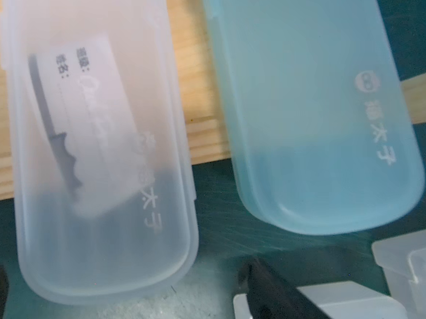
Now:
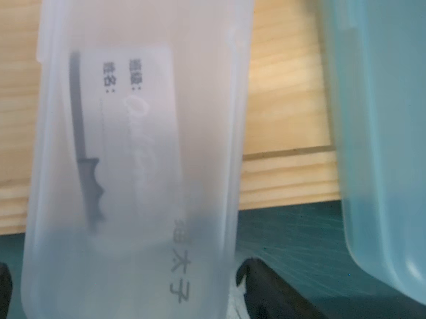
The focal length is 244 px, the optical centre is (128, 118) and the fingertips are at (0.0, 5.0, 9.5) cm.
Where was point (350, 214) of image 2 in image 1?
[237, 169]
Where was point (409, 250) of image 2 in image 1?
[277, 191]
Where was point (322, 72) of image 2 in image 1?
[207, 57]
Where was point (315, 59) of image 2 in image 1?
[202, 47]
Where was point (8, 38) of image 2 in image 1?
out of view
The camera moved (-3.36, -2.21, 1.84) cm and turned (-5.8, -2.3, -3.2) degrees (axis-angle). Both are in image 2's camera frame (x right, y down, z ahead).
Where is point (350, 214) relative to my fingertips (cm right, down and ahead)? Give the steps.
Same point in image 1: (237, 169)
Lens distortion: small
Corrected for the turn = (237, 169) rotated by (5.8, 2.3, 3.2) degrees = (245, 151)
Disparity in x = 245 - 350 = -105 px
Pixels from centre = 245 - 128 = 117 px
Depth = (focal length * move right - pixels from centre * move ahead) / disparity = (244 * (-3.36) - 117 * 1.84) / (-105) = (-819.84 - 215.28) / (-105) = -1035.12 / (-105) = 9.9 cm
Right of the camera: about 9.1 cm
Down from the camera: about 3.6 cm
Offset = (right, down, depth) - fingertips = (9.1, 3.6, 9.9) - (0.0, 5.0, 9.5) = (9.1, -1.4, 0.4) cm
Between the fingers? no
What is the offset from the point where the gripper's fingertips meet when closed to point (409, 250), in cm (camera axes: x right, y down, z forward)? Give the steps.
Same point in image 1: (277, 191)
Lens distortion: small
Corrected for the turn = (277, 191) rotated by (5.8, 2.3, 3.2) degrees = (283, 175)
Disparity in x = 283 - 409 = -126 px
Pixels from centre = 283 - 128 = 155 px
Depth = (focal length * move right - pixels from centre * move ahead) / disparity = (244 * (-3.36) - 155 * 1.84) / (-126) = (-819.84 - 285.2) / (-126) = -1105.04 / (-126) = 8.8 cm
Right of the camera: about 10.2 cm
Down from the camera: about 4.4 cm
Offset = (right, down, depth) - fingertips = (10.2, 4.4, 8.8) - (0.0, 5.0, 9.5) = (10.2, -0.6, -0.7) cm
Between the fingers? no
